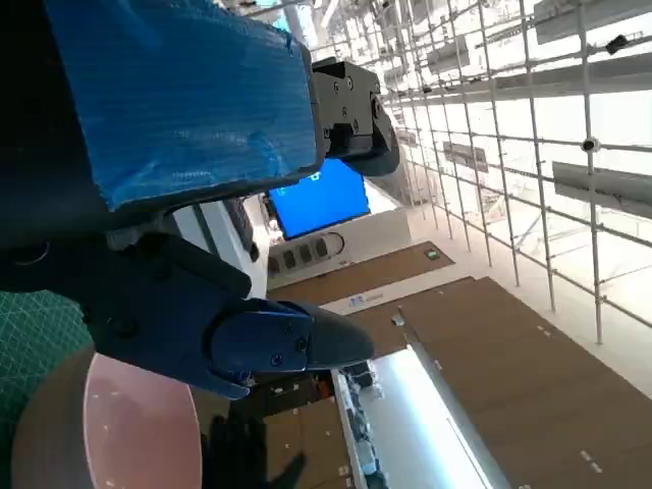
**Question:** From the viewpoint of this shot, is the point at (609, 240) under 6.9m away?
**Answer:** yes

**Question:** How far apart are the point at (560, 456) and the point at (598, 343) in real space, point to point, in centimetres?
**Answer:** 116cm

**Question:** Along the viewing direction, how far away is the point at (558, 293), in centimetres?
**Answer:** 333cm

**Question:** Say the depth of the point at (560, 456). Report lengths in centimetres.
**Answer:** 194cm

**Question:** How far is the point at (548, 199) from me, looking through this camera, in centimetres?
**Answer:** 339cm

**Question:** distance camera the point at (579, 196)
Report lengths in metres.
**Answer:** 3.03m

